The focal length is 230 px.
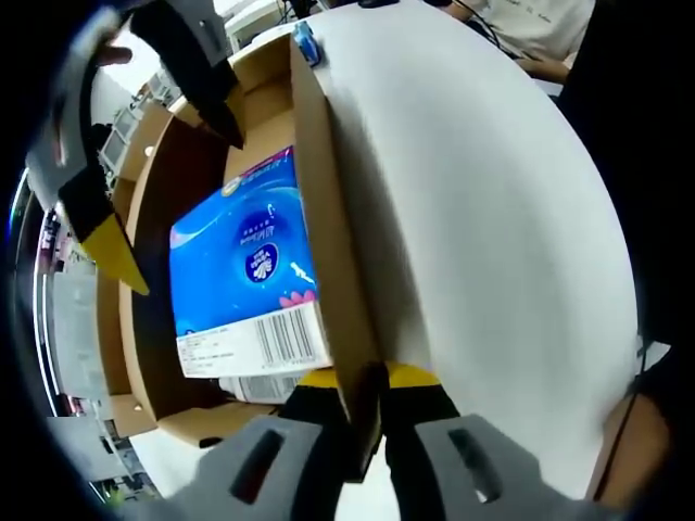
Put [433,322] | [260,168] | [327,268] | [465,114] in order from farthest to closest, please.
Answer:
[465,114] > [433,322] > [260,168] > [327,268]

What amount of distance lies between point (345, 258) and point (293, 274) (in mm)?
35

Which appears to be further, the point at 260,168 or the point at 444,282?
the point at 444,282

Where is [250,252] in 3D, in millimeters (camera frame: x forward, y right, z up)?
(111, -59, 6)

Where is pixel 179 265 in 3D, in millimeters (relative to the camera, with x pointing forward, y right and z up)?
(128, -133, -2)

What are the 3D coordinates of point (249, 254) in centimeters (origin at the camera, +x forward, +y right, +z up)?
(11.1, -6.0, 0.4)

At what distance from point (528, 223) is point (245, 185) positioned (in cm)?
19.9

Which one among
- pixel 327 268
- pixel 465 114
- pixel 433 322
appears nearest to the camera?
pixel 327 268

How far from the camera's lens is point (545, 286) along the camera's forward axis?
5.09 inches

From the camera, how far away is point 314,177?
0.11 m

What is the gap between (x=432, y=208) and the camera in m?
0.16

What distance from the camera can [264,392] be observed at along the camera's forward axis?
128 mm

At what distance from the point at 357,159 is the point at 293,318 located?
0.14 metres

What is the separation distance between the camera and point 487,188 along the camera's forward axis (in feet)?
0.49

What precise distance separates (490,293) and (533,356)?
63mm

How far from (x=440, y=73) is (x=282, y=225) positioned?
0.787 ft

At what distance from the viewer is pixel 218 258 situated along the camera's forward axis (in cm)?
11.7

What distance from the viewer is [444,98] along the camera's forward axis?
0.564 ft

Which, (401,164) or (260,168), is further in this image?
(401,164)

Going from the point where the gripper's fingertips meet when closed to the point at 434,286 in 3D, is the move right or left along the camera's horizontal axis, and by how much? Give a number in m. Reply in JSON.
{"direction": "right", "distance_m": 0.051}

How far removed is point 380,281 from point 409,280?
20mm

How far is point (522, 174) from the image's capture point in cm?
14.6

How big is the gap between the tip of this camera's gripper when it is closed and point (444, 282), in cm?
7.2

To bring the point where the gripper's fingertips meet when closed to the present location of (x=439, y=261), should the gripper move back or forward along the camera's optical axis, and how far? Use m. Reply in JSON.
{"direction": "forward", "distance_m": 0.026}

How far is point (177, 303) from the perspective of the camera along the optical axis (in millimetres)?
124

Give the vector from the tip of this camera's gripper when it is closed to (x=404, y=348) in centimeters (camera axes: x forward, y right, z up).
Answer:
(2.1, 3.1, -0.8)

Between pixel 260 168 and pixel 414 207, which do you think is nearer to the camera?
pixel 260 168
